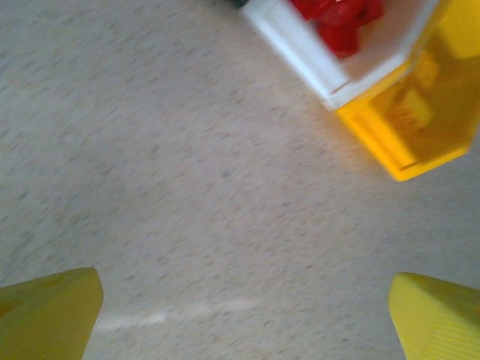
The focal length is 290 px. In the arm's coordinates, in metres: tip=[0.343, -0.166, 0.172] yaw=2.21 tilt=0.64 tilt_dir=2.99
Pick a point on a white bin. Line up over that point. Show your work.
White bin: at (300, 56)
Where the gripper would land: (153, 214)
Offset right in the image ≈ 0.111 m
Offset up in the image ≈ 0.129 m
Image right, in the arm's axes = (cos(yaw), sin(yaw)) = (cos(2.21), sin(2.21)) = (-0.597, 0.803)
Image up, in the arm's axes = (-sin(yaw), cos(yaw)) = (-0.803, -0.597)
Move = offset right * image right + offset up * image up = 0.111 * (-0.597, 0.803) + 0.129 * (-0.803, -0.597) = (-0.170, 0.012) m
Target = tip + move = (0.343, -0.166) + (-0.170, 0.012) = (0.173, -0.154) m
Distance to move = sqrt((-0.170)^2 + 0.012^2) = 0.170 m
Lined up already (within 0.02 m)? 0.170 >= 0.02, so no
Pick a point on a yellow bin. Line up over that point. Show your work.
Yellow bin: at (420, 120)
Where the gripper would land: (153, 214)
Offset right in the image ≈ 0.280 m
Offset up in the image ≈ 0.091 m
Image right, in the arm's axes = (cos(yaw), sin(yaw)) = (cos(2.21), sin(2.21)) = (-0.597, 0.803)
Image up, in the arm's axes = (-sin(yaw), cos(yaw)) = (-0.803, -0.597)
Move = offset right * image right + offset up * image up = 0.280 * (-0.597, 0.803) + 0.091 * (-0.803, -0.597) = (-0.240, 0.171) m
Target = tip + move = (0.343, -0.166) + (-0.240, 0.171) = (0.103, 0.005) m
Distance to move = sqrt((-0.240)^2 + 0.171^2) = 0.295 m
Lined up already (within 0.02 m)? 0.295 >= 0.02, so no
